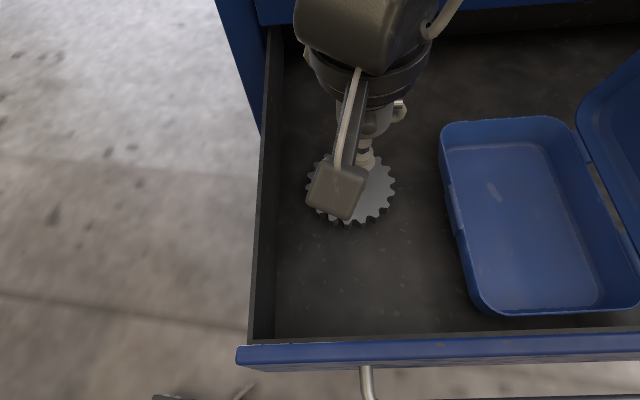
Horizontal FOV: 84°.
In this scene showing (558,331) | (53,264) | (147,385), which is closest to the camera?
(558,331)

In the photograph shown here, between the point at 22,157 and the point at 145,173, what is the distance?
1.366 feet

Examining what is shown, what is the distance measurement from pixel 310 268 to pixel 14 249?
991 millimetres

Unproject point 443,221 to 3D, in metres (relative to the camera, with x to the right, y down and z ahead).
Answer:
(0.134, 0.023, 0.386)

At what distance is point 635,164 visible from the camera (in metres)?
0.341

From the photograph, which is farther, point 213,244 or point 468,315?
point 213,244

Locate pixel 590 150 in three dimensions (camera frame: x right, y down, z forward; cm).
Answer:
(27.4, -5.0, 36.0)

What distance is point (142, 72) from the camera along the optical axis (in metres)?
1.245

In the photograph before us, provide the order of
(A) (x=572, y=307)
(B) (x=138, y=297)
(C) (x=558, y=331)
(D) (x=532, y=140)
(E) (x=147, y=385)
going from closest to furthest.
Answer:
(C) (x=558, y=331) → (A) (x=572, y=307) → (D) (x=532, y=140) → (E) (x=147, y=385) → (B) (x=138, y=297)

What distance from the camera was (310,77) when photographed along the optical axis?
50.3cm

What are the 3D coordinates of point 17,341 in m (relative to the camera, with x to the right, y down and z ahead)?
(-0.707, 0.331, 0.832)

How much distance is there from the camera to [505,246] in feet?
1.195

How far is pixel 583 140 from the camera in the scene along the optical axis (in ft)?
1.202

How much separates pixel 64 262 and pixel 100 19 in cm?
102.4

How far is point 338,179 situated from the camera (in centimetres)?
16.4

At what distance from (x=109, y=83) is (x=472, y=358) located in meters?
1.388

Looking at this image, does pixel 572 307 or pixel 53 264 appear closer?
pixel 572 307

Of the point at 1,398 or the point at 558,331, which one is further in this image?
the point at 1,398

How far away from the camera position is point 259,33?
1.410ft

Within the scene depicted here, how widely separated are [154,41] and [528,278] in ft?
4.710

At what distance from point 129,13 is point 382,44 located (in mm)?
1625

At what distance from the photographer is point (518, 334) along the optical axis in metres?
0.247

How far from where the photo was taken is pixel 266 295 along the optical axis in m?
0.314
